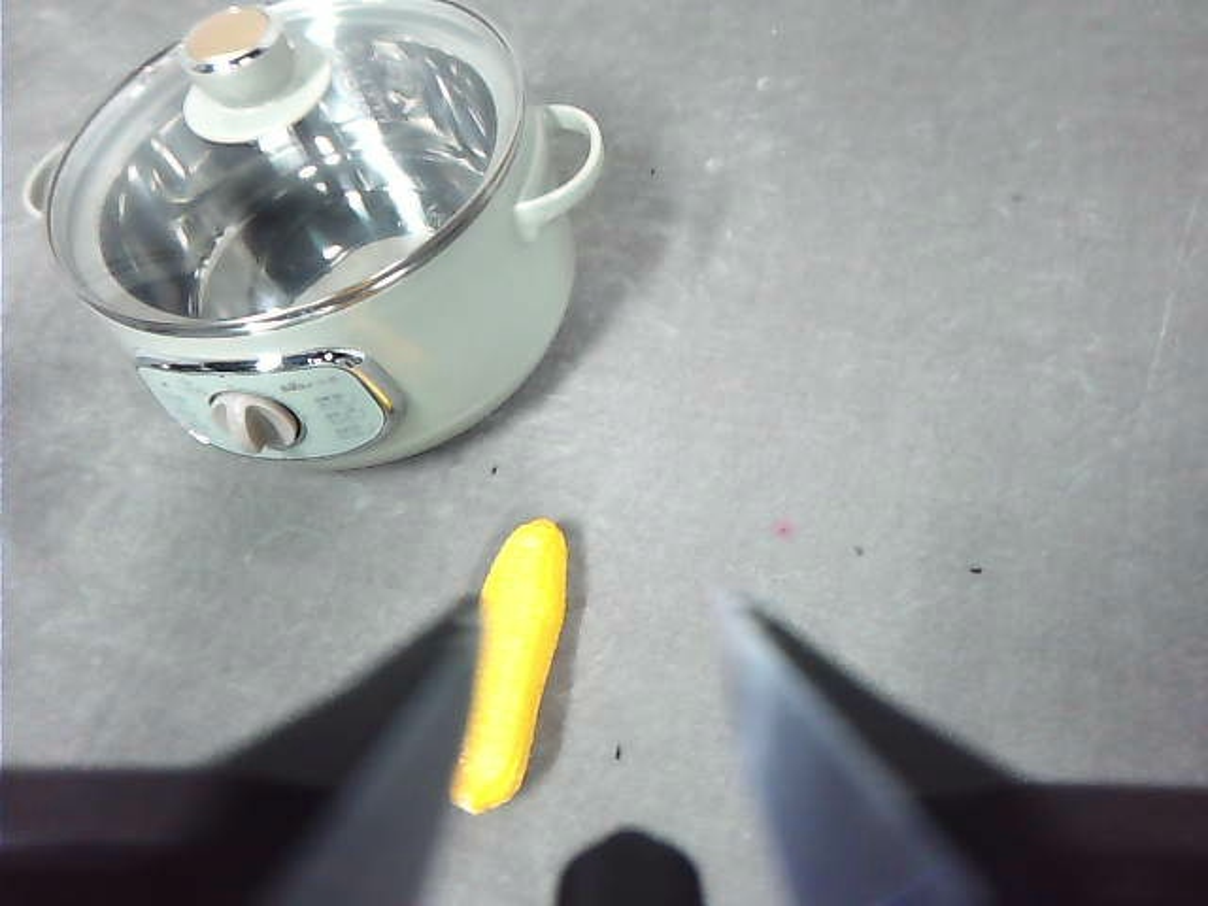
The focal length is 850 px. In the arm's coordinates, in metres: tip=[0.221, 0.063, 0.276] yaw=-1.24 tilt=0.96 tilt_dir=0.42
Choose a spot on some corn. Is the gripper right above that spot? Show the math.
Corn: pixel (512, 654)
Where the gripper would land: (692, 868)
Gap right in the image: about -0.075 m
Gap up in the image: about 0.080 m
Image right, in the arm's axes = (cos(yaw), sin(yaw)) = (cos(-1.24), sin(-1.24)) = (0.325, -0.946)
Image up, in the arm's axes = (-sin(yaw), cos(yaw)) = (0.946, 0.325)
Move = gap right * image right + gap up * image up = -0.075 * (0.325, -0.946) + 0.080 * (0.946, 0.325) = (0.051, 0.097) m
Target = tip + move = (0.221, 0.063) + (0.051, 0.097) = (0.272, 0.160) m
Distance to move = sqrt(0.051^2 + 0.097^2) = 0.110 m
Lined up (within 0.02 m)? 0.110 >= 0.02, so no
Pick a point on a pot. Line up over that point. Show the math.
Pot: pixel (433, 357)
Where the gripper would land: (692, 868)
Gap right in the image: about -0.109 m
Gap up in the image: about 0.205 m
Image right, in the arm's axes = (cos(yaw), sin(yaw)) = (cos(-1.24), sin(-1.24)) = (0.325, -0.946)
Image up, in the arm's axes = (-sin(yaw), cos(yaw)) = (0.946, 0.325)
Move = gap right * image right + gap up * image up = -0.109 * (0.325, -0.946) + 0.205 * (0.946, 0.325) = (0.159, 0.170) m
Target = tip + move = (0.221, 0.063) + (0.159, 0.170) = (0.380, 0.233) m
Distance to move = sqrt(0.159^2 + 0.170^2) = 0.233 m
Already lined up (within 0.02 m)? 0.233 >= 0.02, so no
